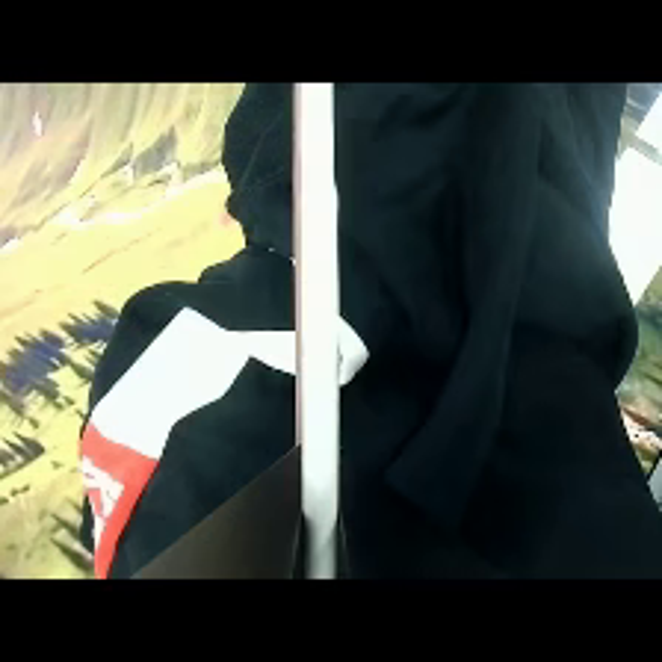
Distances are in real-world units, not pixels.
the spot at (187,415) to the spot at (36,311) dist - 0.136 m.
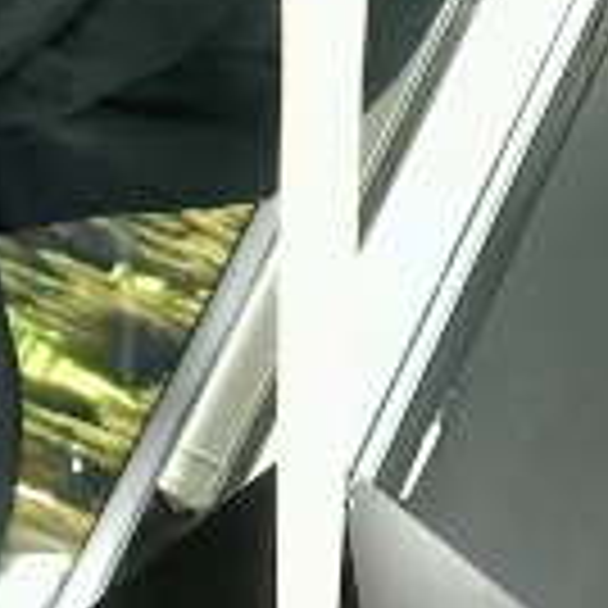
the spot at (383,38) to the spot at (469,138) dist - 0.067 m.
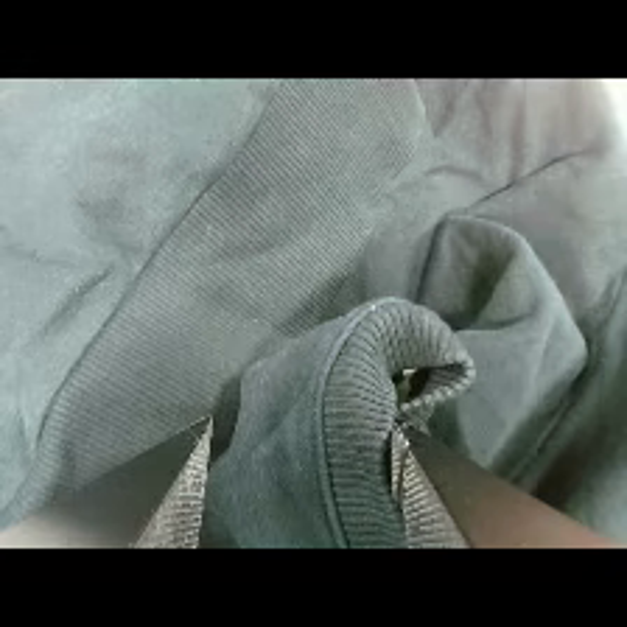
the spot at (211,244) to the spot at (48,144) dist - 0.057 m.
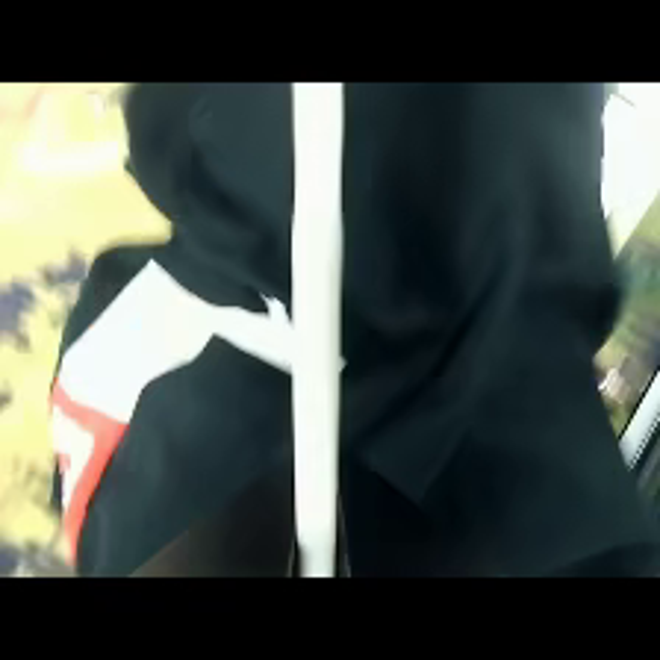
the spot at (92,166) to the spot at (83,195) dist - 0.019 m.
